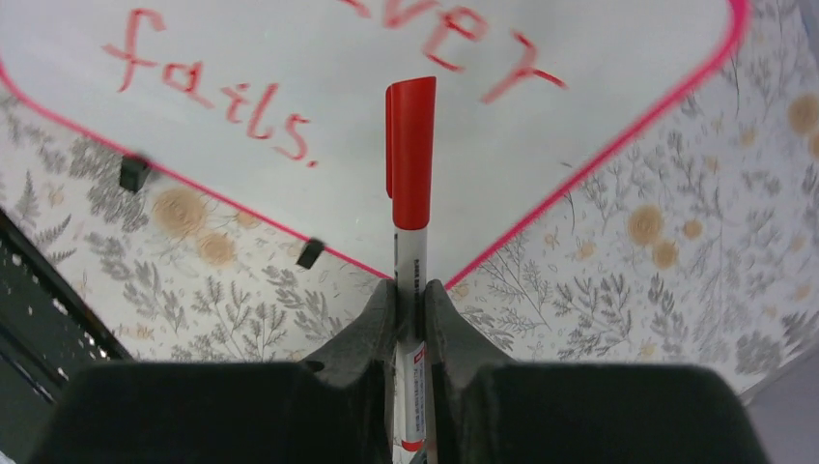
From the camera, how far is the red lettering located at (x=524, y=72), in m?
Maybe 0.192 m.
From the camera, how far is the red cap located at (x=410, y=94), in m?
Maybe 0.103 m.
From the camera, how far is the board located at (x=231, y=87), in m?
Maybe 0.241 m.
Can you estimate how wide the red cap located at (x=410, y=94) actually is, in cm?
Around 1.3 cm across.
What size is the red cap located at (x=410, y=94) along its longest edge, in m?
That's around 0.040 m.
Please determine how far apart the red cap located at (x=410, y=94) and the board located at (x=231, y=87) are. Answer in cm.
Around 18.1 cm, point to point.
